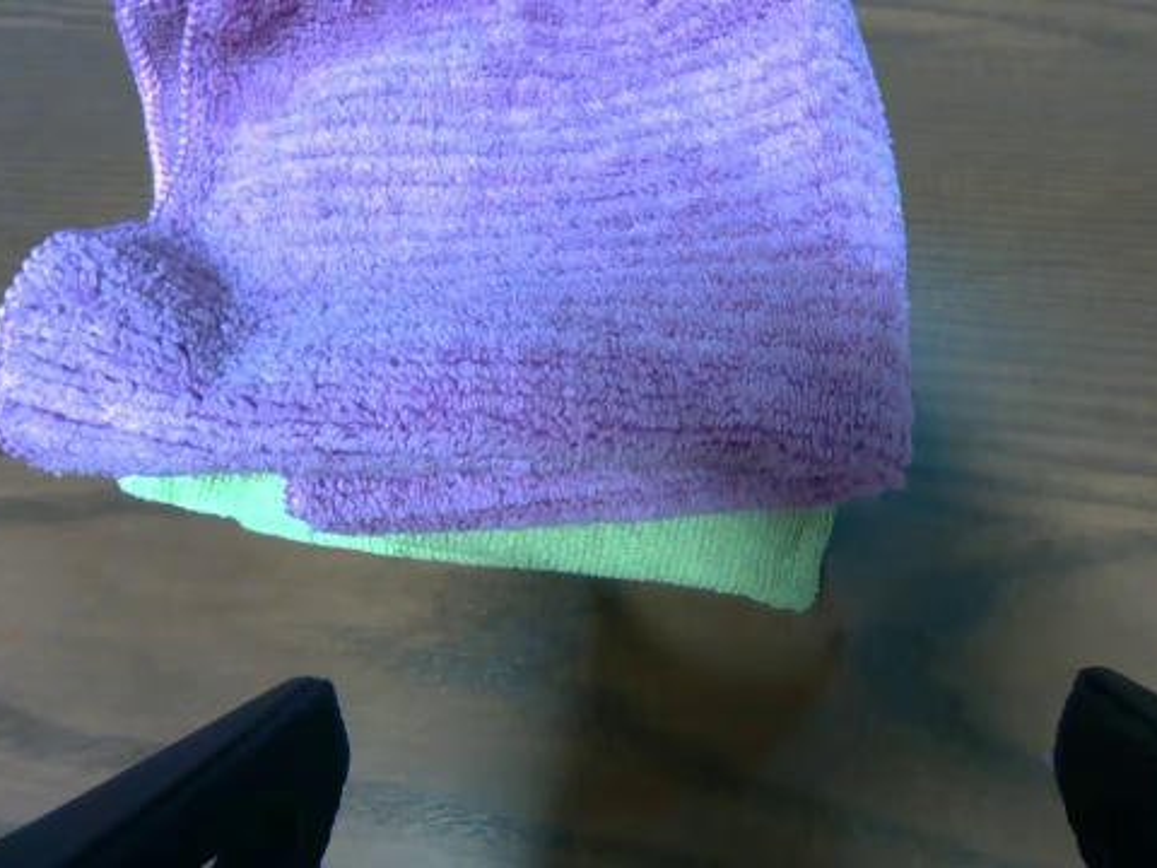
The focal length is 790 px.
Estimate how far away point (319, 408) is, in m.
0.126
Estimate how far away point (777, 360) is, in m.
0.142
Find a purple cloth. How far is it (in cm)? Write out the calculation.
Position in the image: (500, 290)
Edges: (25, 266), (905, 266)
Span in pixels = 905 - 25 = 880 px
Physical span: about 15.6 cm
Distance from the camera = focal length * physical span / span in pixels = 790 * 15.6 / 880 = 14.0 cm
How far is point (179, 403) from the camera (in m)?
0.122
